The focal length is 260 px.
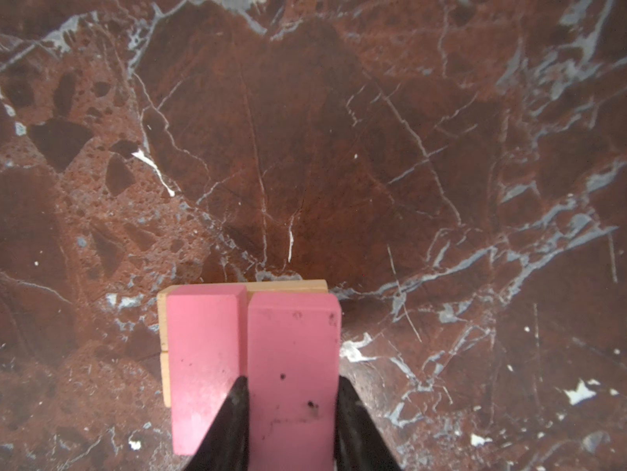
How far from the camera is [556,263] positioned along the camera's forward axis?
13.0cm

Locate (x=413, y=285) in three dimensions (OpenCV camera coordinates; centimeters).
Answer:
(4.6, 2.2, 12.9)

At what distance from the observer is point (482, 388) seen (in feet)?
0.437

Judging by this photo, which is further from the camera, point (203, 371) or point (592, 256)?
point (592, 256)

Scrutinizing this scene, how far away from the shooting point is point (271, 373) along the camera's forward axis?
3.15 inches

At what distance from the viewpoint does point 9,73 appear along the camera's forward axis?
115 mm

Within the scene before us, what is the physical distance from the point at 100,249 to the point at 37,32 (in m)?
0.100

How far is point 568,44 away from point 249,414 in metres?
0.184

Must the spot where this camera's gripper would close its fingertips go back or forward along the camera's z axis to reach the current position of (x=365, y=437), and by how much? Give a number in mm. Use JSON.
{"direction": "back", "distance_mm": 27}

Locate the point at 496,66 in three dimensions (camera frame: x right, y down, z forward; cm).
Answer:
(7.8, -6.8, 12.3)

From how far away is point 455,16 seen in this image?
0.397ft

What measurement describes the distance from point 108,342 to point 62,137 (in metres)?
0.097

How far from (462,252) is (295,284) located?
0.255ft

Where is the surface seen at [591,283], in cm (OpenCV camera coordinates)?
(12.4, 2.0, 13.1)

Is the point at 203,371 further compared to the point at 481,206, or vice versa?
the point at 481,206

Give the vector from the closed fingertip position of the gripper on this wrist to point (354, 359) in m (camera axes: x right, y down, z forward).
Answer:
(0.029, 0.005, 0.037)

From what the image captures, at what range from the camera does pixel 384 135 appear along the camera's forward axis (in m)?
0.123

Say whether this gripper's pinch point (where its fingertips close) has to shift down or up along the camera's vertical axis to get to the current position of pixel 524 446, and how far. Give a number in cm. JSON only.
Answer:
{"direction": "down", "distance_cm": 4.3}

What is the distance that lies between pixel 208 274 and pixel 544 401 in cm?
16.8

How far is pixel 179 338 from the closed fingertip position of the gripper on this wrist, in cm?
4.4

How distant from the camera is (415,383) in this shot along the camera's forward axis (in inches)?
5.20

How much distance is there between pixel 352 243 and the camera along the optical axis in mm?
126

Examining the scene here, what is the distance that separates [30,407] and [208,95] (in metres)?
0.178

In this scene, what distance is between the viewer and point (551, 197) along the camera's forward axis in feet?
0.420
